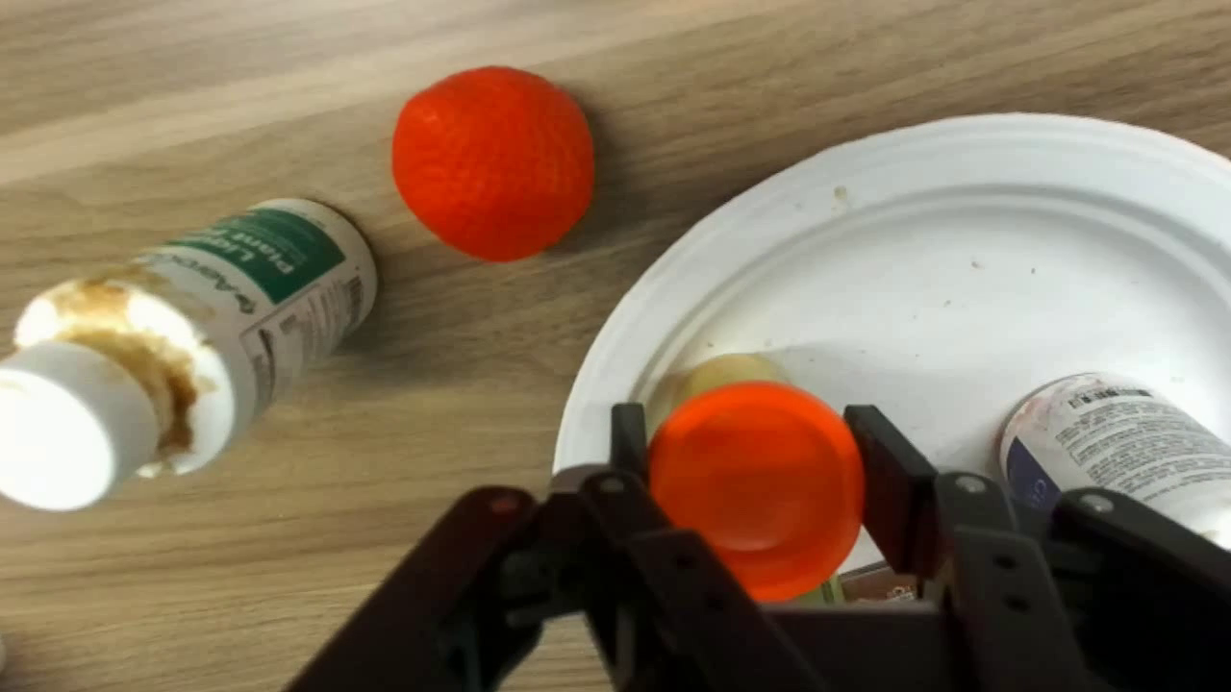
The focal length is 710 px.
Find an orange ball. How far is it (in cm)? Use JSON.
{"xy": [494, 163], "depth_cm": 14.3}
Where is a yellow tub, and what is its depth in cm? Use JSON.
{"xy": [754, 489], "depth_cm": 15.8}
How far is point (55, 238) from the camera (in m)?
0.20
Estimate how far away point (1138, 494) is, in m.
0.15
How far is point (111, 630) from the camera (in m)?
0.26
